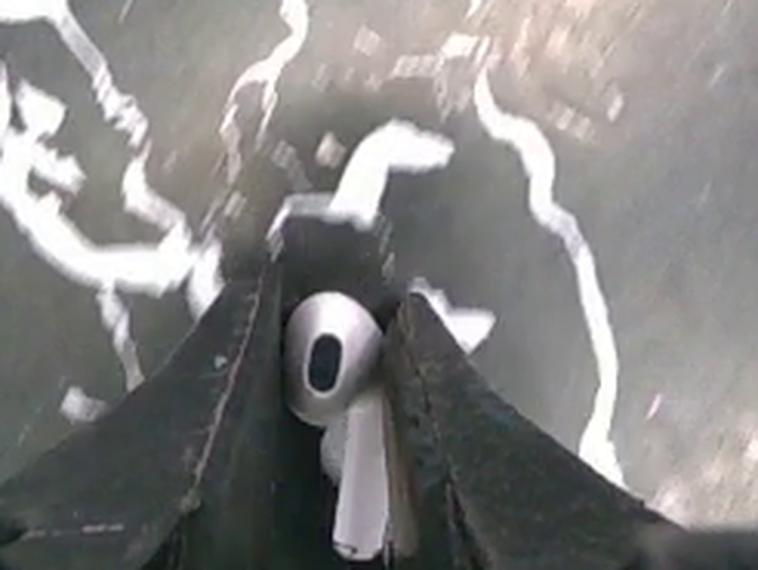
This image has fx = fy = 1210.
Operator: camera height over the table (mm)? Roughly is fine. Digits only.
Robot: 153
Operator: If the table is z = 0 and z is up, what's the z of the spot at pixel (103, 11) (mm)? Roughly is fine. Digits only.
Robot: 0
